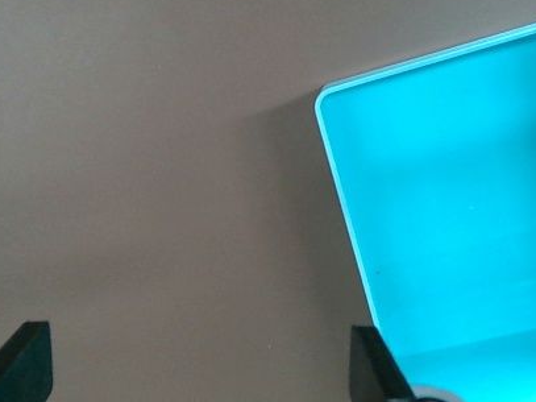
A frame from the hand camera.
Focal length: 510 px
How far sideways must you move the gripper to be aligned with the turquoise bin @ [494, 158]? Tell me briefly.
=> 25.5cm to the right.
how much further does the gripper need to advance to be level with the turquoise bin @ [494, 158]
Tell me briefly.
=> Still 31.6cm.
In the end effector frame, what up/down move lines me up with the turquoise bin @ [494, 158]? Tell me briefly.
=> Shift 1.6cm up to line up.
